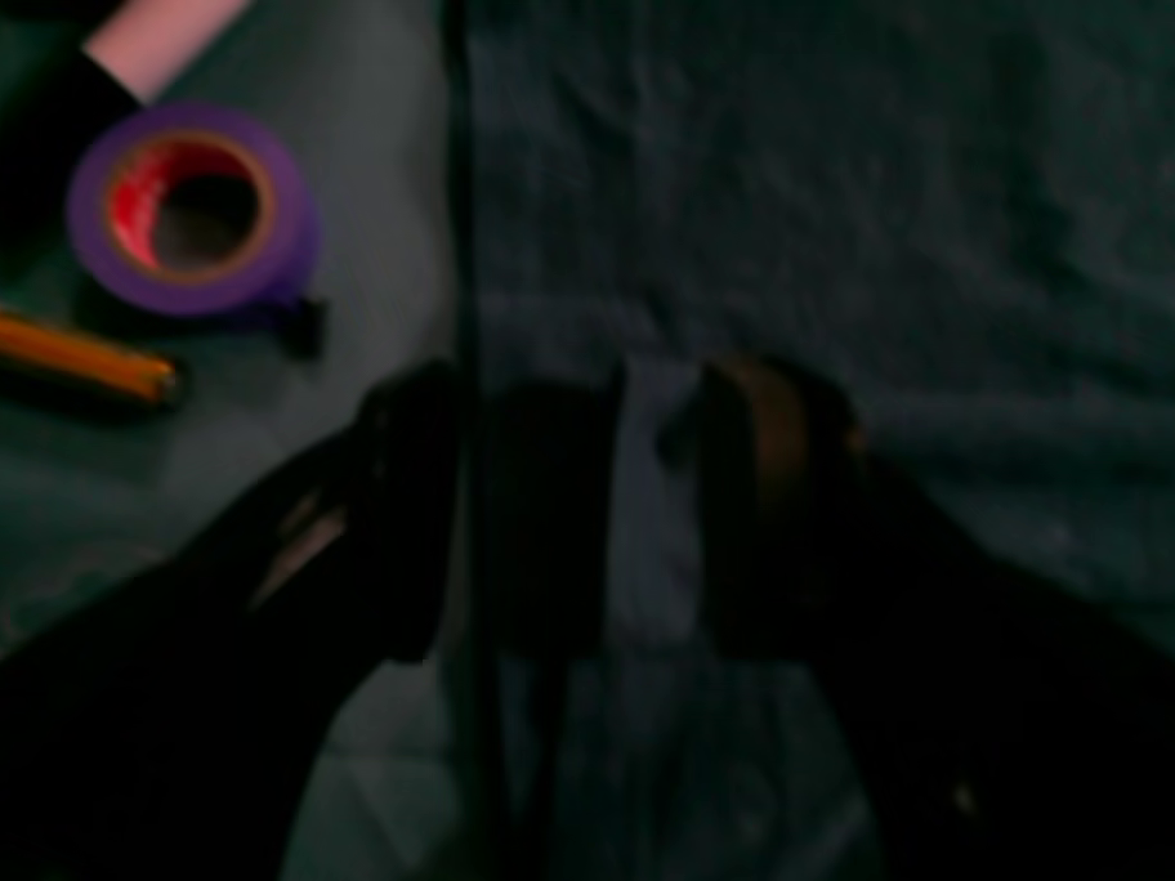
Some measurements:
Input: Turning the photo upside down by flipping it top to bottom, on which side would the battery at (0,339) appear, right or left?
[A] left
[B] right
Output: A
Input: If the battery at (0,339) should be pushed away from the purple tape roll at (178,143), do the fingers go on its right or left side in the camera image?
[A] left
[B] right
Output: B
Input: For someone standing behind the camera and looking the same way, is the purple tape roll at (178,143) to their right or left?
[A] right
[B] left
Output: B
